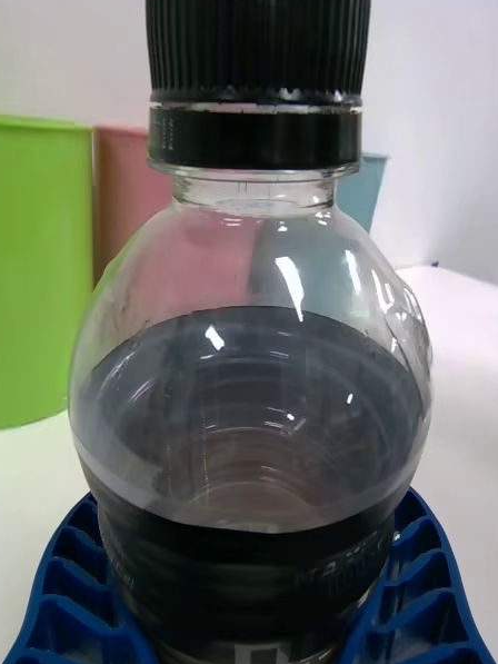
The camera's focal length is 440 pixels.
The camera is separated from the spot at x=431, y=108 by 75 cm.
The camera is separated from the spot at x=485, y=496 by 33 cm.
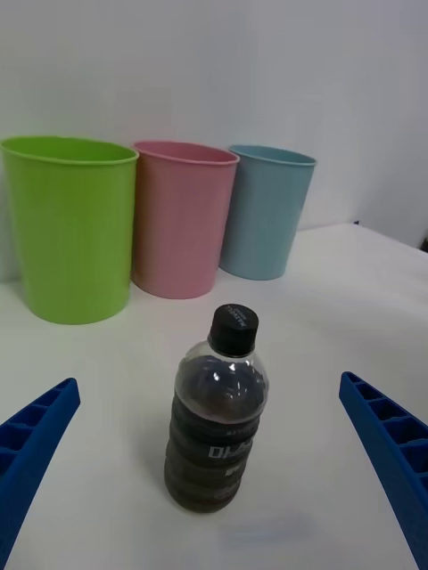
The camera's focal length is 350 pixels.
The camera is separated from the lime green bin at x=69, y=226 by 42 cm.
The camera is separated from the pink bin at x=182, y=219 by 51 cm.
